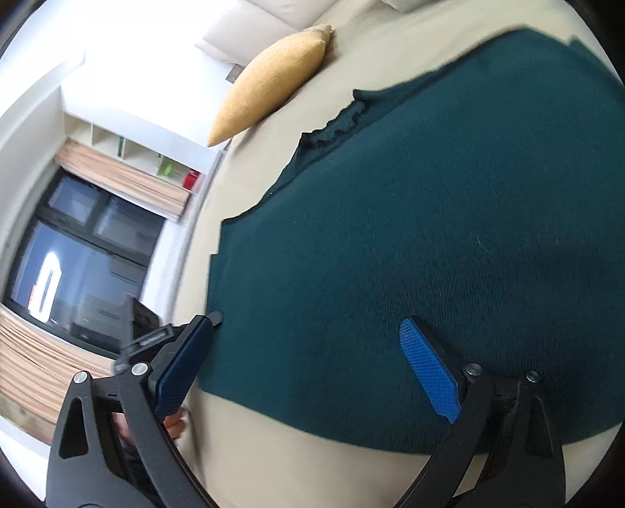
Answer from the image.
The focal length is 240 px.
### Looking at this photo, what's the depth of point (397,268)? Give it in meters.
0.122 m

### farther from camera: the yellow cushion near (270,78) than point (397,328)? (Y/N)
Y

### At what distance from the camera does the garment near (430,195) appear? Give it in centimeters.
11.7 cm

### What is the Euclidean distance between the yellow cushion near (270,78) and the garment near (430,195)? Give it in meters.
0.406 m

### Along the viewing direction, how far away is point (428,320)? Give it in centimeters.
9.9 cm

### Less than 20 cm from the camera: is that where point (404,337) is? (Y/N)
Y

